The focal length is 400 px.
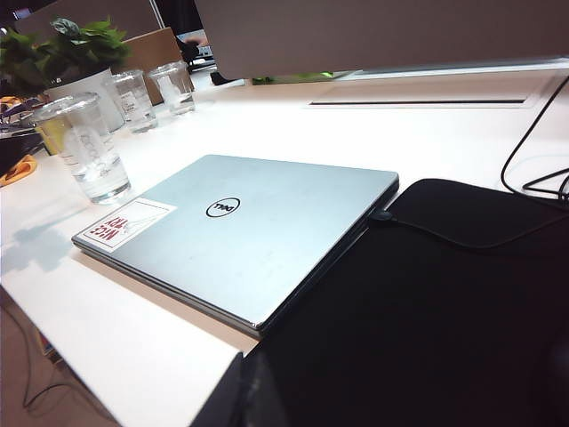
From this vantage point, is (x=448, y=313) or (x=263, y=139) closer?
(x=448, y=313)

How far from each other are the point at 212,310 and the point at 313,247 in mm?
98

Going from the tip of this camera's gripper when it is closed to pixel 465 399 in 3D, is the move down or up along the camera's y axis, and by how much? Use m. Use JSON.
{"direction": "down", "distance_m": 0.063}

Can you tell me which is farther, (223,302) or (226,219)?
(226,219)

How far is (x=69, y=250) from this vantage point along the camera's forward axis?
0.506 m

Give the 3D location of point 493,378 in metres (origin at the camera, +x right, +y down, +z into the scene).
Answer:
(0.112, 0.092, 0.223)

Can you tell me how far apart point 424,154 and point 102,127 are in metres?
0.443

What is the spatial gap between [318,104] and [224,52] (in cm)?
41.2

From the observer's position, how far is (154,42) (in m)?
1.021

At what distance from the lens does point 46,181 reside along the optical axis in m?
0.789

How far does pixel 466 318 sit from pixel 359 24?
2.104ft

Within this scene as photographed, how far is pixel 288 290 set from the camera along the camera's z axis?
30.7 centimetres

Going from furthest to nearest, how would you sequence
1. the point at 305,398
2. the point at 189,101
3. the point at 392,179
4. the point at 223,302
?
the point at 189,101 → the point at 392,179 → the point at 223,302 → the point at 305,398

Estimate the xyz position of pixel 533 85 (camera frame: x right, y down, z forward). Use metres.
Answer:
(0.339, -0.175, 0.563)

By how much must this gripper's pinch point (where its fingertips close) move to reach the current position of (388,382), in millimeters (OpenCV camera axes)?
(67, 62, 142)

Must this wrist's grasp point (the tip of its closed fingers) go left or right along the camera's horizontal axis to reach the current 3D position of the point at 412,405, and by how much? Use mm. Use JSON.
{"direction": "right", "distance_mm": 76}

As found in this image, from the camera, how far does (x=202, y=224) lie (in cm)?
43.0

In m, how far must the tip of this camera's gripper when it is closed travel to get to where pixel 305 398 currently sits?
0.166

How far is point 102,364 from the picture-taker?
0.320m

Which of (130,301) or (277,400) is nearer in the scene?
(277,400)

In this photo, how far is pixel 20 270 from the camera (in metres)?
0.493

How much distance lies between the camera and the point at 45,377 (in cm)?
142.7

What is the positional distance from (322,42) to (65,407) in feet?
4.354

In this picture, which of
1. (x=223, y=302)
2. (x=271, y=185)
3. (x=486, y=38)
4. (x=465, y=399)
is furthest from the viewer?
(x=486, y=38)

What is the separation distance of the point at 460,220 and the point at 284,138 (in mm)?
357

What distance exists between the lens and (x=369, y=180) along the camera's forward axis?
418mm

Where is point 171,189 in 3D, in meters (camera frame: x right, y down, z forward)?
(-0.157, -0.031, 0.536)
